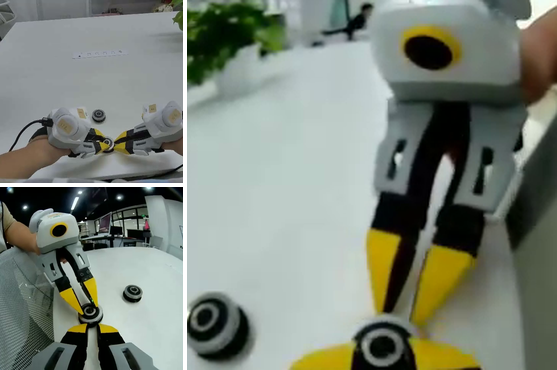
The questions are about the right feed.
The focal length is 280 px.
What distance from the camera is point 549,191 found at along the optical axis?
20.1cm

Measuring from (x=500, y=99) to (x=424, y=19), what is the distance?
2.32 inches

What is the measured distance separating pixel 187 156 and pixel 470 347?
0.450m

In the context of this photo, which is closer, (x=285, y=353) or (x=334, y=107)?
(x=285, y=353)

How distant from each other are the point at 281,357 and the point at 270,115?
0.428 meters

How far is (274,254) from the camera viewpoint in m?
0.196

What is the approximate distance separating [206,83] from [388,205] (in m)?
1.278

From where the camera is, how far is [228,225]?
0.228m

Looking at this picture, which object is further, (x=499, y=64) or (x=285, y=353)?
(x=285, y=353)

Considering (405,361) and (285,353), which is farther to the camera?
(285,353)

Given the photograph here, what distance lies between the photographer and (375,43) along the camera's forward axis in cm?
12.2

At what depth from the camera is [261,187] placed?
27.6 centimetres

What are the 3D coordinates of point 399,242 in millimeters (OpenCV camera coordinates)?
(14, 30, 143)

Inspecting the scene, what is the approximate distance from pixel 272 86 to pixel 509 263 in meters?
0.718

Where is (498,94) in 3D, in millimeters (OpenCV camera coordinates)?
(63, -47, 128)

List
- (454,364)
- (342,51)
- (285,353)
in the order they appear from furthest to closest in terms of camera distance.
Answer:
(342,51) → (285,353) → (454,364)

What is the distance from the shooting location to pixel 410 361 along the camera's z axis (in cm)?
9.3

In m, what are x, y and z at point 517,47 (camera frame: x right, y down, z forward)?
(0.069, -0.068, 0.111)

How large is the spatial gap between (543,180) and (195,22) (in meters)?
0.859

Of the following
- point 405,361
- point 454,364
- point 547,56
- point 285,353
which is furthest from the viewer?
point 547,56

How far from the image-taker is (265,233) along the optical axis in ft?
0.711

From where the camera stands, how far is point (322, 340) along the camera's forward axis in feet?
0.454

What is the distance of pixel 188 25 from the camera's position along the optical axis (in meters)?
0.568
